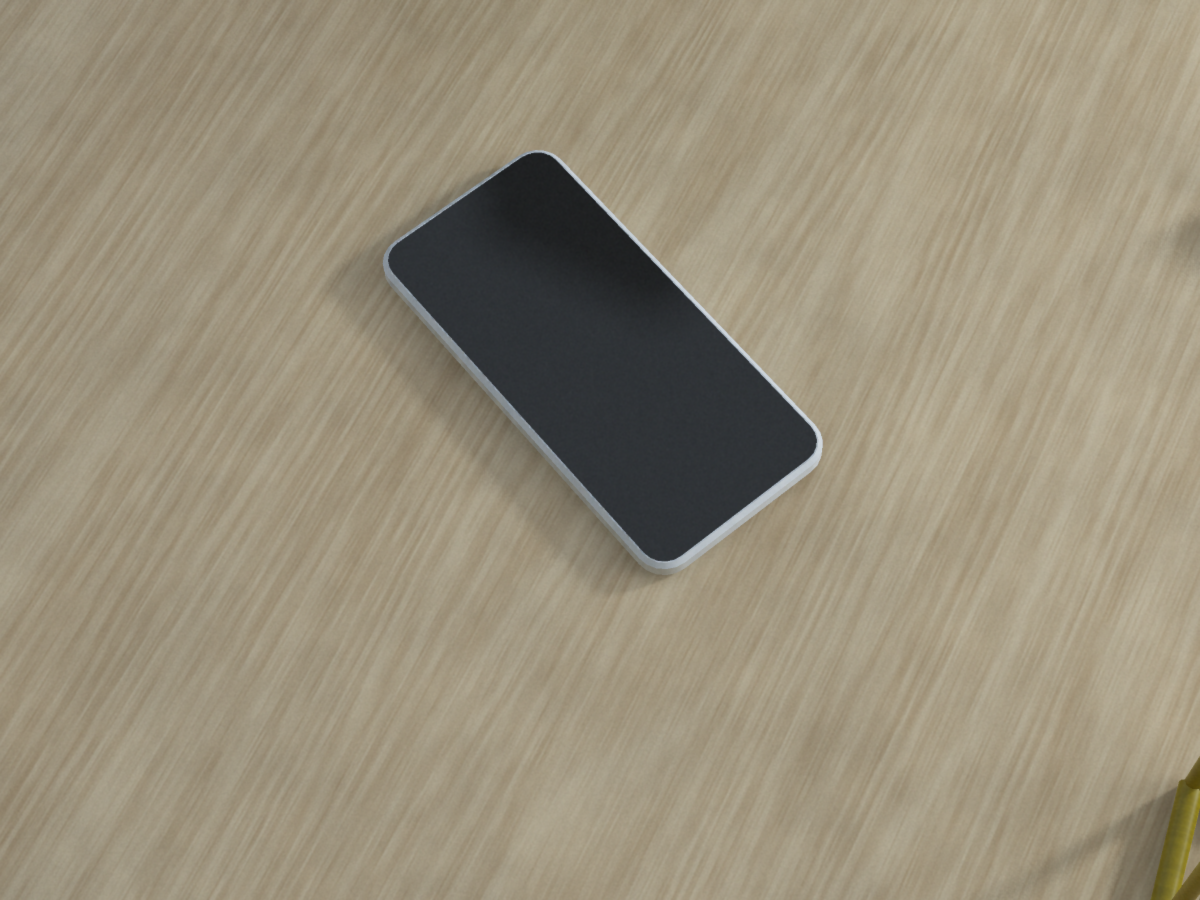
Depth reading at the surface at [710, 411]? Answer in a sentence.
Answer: I'd estimate 0.795 m.
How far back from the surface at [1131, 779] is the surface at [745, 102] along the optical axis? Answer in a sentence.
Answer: The surface at [745, 102] is 0.112 m farther back.
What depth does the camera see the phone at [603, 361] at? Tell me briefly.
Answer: Somewhere near 0.804 m.
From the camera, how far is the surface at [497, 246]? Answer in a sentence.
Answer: That's 0.824 m.
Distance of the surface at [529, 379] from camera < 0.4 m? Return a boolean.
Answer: false
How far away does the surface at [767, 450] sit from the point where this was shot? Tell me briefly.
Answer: 0.788 m or so.
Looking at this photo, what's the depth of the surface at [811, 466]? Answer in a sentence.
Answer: That's 0.788 m.
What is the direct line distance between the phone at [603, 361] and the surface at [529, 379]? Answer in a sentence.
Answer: It's about 0.026 m.
